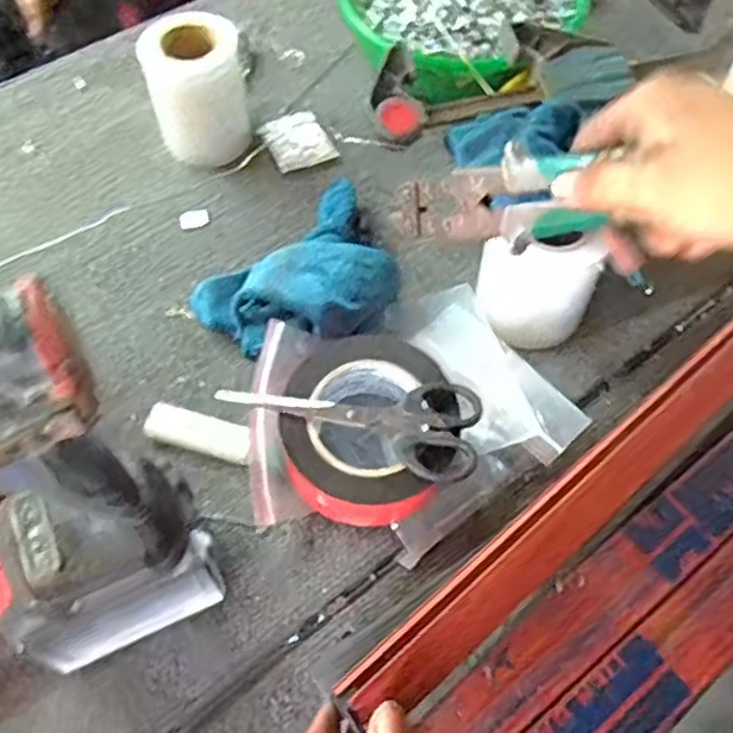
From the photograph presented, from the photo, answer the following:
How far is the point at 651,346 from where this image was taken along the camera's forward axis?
60.2cm

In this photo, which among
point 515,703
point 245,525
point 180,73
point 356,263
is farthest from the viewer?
point 180,73

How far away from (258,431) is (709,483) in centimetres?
31.2

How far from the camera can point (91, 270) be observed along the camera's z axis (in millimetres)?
625

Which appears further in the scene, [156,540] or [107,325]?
[107,325]

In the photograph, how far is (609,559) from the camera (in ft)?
1.58

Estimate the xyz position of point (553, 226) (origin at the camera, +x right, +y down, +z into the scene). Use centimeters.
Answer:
(10.2, -7.6, 40.8)

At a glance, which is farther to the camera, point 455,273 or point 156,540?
point 455,273

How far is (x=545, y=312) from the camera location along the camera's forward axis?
55.4cm

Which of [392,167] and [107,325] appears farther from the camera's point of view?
[392,167]

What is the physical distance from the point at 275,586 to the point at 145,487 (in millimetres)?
142

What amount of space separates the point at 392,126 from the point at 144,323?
255 millimetres

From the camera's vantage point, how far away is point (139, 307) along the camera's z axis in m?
0.61

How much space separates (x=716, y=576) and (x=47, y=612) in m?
0.41

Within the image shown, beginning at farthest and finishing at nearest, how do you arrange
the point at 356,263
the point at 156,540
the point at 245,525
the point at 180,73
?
the point at 180,73 > the point at 356,263 > the point at 245,525 > the point at 156,540

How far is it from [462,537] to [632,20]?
23.91 inches

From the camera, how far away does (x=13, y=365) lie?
249 mm

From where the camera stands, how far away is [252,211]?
66.5 centimetres

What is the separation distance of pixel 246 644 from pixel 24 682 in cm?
14.0

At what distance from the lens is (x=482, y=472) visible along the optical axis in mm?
531

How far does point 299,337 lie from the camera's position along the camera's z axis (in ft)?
1.78

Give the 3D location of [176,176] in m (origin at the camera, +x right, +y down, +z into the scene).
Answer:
(-0.173, -0.173, 0.678)

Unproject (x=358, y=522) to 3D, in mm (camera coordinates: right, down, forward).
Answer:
(-5, 107, 509)
